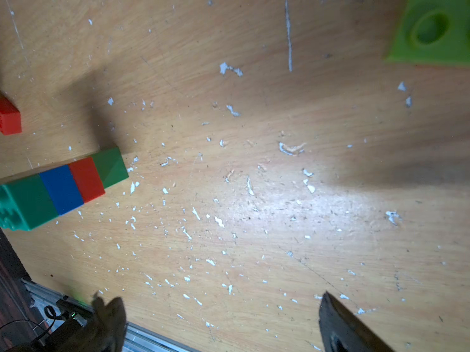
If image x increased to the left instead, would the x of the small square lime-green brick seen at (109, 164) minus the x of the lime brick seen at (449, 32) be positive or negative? positive
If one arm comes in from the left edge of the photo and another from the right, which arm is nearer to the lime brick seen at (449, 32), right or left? right
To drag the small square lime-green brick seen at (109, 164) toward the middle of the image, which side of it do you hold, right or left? right
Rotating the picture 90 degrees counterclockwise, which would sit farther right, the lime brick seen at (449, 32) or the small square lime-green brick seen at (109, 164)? the small square lime-green brick
